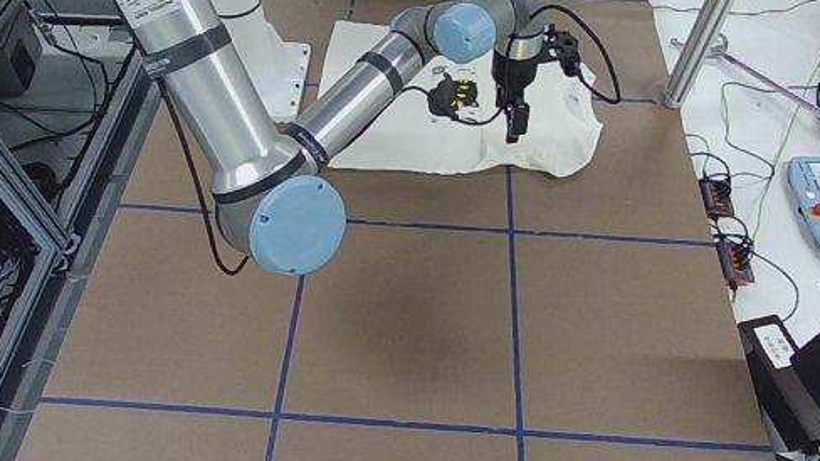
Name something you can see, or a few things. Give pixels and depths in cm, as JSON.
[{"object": "reacher grabber stick", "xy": [721, 49], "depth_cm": 170.0}, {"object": "black box under rack", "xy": [5, 69], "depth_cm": 240.7}]
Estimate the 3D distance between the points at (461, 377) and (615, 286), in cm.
35.2
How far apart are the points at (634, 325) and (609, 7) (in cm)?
94.8
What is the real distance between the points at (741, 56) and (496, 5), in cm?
119.7
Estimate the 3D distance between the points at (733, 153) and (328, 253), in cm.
120.0
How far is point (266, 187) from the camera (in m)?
0.67
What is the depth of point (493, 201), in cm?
127.7
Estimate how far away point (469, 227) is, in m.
1.24
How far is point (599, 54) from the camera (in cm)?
155.4
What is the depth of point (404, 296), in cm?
114.8
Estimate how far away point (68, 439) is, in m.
1.00
